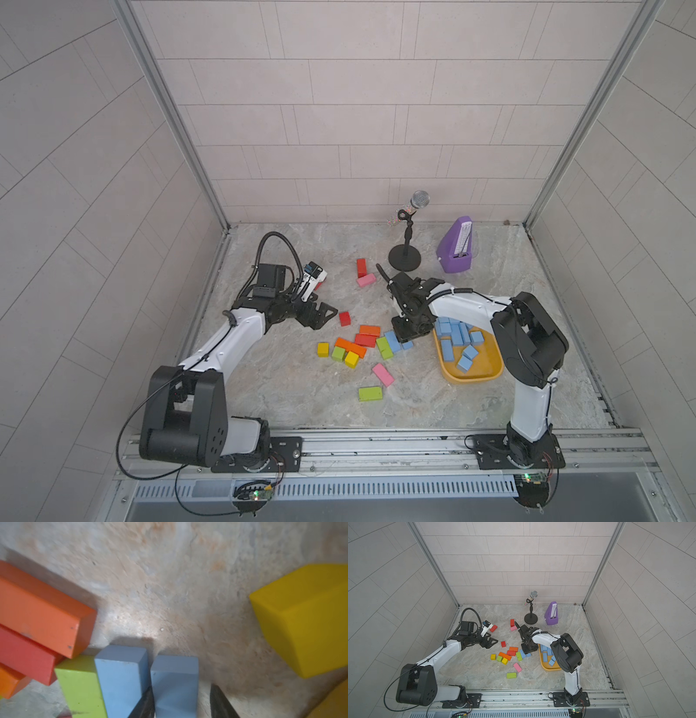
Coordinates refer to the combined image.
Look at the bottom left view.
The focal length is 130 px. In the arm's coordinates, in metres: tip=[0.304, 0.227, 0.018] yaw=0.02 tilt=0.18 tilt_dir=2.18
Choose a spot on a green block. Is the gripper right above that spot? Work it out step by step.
Green block: pixel (81, 691)
Spot straight below the gripper: (184, 690)
Gap right in the picture ≈ -0.071 m
Gap up in the picture ≈ 0.001 m
Picture right, in the arm's axes = (cos(yaw), sin(yaw)) = (cos(0.02), sin(0.02)) = (1.000, 0.020)
Picture up, in the arm's axes = (-sin(yaw), cos(yaw)) = (-0.020, 1.000)
Move = gap right × picture right + gap up × picture up = -0.071 × (1.000, 0.020) + 0.001 × (-0.020, 1.000) = (-0.071, 0.000) m
Goal = tip + move = (0.304, 0.227) + (-0.071, 0.000) = (0.233, 0.227) m
Distance to move = √((-0.071)² + 0.000²) = 0.071 m
Lined up (within 0.02 m)? 0.071 ≥ 0.02, so no
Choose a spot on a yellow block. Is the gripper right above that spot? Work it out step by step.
Yellow block: pixel (315, 617)
Spot straight below the gripper: (184, 690)
Gap right in the picture ≈ 0.047 m
Gap up in the picture ≈ 0.064 m
Picture right, in the arm's axes = (cos(yaw), sin(yaw)) = (cos(0.02), sin(0.02)) = (1.000, 0.020)
Picture up, in the arm's axes = (-sin(yaw), cos(yaw)) = (-0.020, 1.000)
Move = gap right × picture right + gap up × picture up = 0.047 × (1.000, 0.020) + 0.064 × (-0.020, 1.000) = (0.046, 0.065) m
Goal = tip + move = (0.304, 0.227) + (0.046, 0.065) = (0.350, 0.292) m
Distance to move = √(0.046² + 0.065²) = 0.080 m
Lined up (within 0.02 m)? 0.080 ≥ 0.02, so no
